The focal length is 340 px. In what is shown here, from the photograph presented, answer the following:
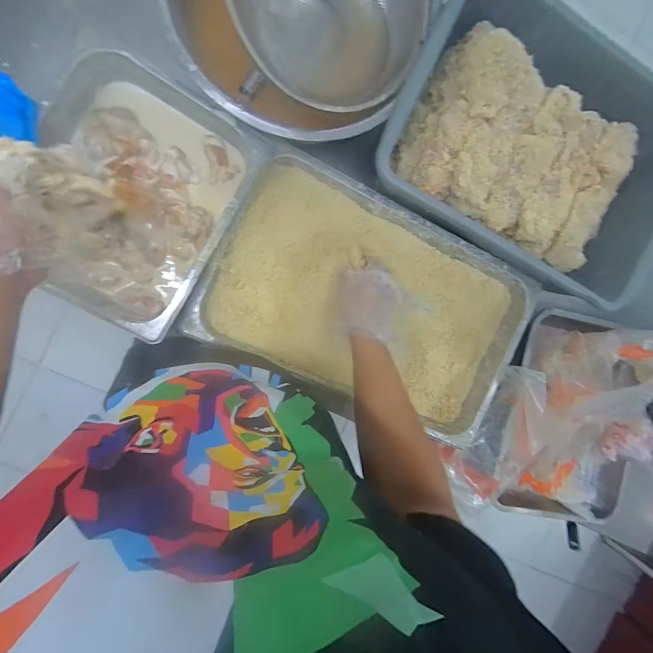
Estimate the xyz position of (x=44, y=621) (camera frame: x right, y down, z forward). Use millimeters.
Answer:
(-112, 117, 134)

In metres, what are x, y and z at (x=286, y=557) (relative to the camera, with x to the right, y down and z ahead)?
(-0.022, 0.123, 0.181)

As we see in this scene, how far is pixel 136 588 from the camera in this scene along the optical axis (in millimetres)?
154

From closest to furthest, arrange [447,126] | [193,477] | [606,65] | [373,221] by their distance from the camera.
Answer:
[193,477] → [447,126] → [373,221] → [606,65]

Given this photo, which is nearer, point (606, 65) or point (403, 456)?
point (403, 456)

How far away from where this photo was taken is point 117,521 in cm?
17.9

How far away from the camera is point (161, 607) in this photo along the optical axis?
151 mm

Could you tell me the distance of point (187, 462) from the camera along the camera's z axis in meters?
0.24

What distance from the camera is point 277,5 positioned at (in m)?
0.48

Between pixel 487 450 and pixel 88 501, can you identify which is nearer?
pixel 88 501

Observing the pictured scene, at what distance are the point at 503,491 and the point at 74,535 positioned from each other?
0.69 metres

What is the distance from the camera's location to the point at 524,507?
2.129ft

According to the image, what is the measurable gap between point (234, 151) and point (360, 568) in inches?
21.26

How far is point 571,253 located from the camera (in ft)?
1.83

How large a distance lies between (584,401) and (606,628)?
2.28 meters

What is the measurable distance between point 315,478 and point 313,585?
79 millimetres

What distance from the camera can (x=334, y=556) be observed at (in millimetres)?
188

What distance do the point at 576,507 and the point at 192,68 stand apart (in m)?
0.99

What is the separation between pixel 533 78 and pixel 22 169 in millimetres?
646

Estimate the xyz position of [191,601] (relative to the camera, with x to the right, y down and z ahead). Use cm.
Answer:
(-6.2, 12.7, 15.7)

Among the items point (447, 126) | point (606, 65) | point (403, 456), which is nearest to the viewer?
point (403, 456)

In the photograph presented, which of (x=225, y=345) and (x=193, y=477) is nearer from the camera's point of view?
(x=193, y=477)

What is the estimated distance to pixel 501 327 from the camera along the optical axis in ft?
2.03
